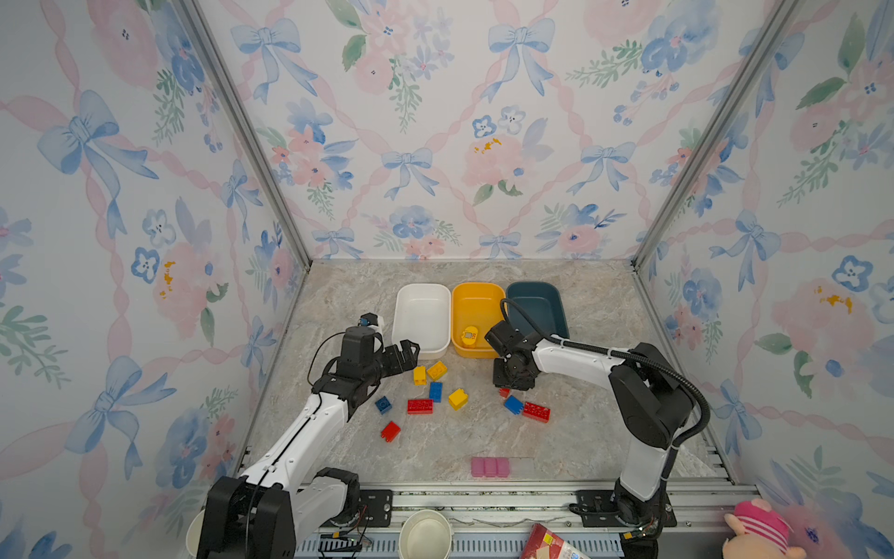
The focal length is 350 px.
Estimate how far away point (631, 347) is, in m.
1.02
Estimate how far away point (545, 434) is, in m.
0.86
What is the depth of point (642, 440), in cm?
52.5
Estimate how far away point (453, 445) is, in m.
0.84
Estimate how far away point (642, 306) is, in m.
1.12
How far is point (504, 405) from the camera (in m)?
0.91
